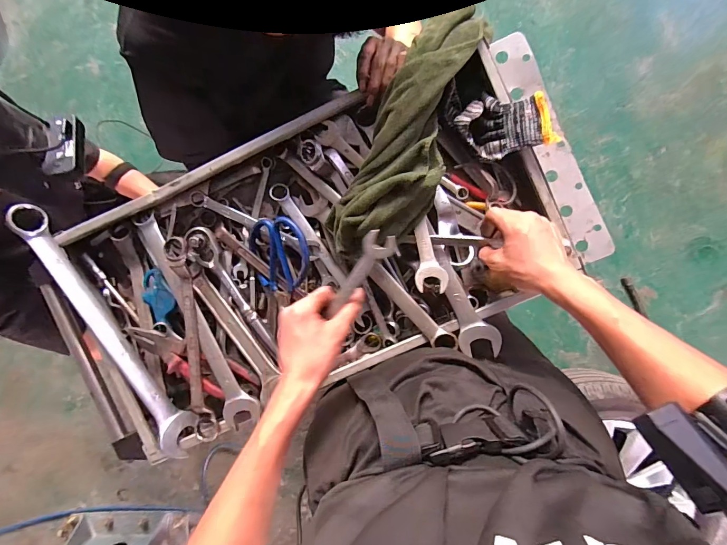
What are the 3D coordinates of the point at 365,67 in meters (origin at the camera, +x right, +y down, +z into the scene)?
(0.002, -0.261, 0.471)

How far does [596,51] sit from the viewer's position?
3.850ft

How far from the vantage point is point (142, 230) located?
52.4 centimetres

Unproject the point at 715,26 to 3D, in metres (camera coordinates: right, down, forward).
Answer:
(1.113, -0.780, 1.173)

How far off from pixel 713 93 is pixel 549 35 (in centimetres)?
58.8

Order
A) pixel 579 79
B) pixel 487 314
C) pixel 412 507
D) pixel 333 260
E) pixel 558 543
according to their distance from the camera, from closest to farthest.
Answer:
pixel 558 543
pixel 412 507
pixel 487 314
pixel 333 260
pixel 579 79

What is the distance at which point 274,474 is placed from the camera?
339 mm

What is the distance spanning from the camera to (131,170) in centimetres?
85.1

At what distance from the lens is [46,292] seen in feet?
1.742

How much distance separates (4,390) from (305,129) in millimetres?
1496

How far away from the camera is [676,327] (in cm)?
127.5

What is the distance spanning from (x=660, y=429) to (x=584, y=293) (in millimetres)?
131

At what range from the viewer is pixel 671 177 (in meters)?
1.235

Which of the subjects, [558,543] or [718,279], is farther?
[718,279]

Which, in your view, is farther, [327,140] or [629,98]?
[629,98]

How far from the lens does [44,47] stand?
1.293 meters

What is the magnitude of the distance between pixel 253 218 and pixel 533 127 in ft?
1.286

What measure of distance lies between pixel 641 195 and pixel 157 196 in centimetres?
141.3

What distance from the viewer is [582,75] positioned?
1.178 metres

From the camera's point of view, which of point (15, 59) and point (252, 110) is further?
point (15, 59)

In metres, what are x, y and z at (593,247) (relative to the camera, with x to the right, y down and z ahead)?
(0.327, -0.036, 0.528)

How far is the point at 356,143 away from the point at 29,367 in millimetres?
1453

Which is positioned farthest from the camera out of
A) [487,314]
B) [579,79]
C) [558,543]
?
[579,79]
